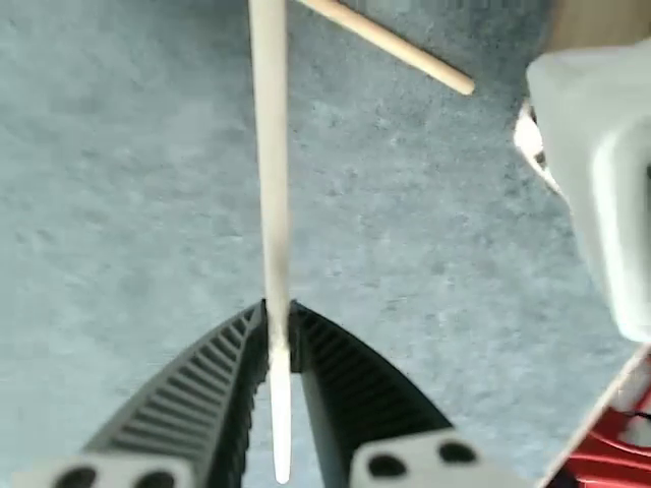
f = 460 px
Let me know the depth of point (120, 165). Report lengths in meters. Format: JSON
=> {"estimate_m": 0.23}
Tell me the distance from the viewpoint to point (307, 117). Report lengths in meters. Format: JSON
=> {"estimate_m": 0.20}
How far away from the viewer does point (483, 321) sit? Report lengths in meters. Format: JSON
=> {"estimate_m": 0.23}
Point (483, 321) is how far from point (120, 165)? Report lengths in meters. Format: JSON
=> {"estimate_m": 0.20}
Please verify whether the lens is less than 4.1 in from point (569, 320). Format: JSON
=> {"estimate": false}
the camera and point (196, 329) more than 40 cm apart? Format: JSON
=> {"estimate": false}
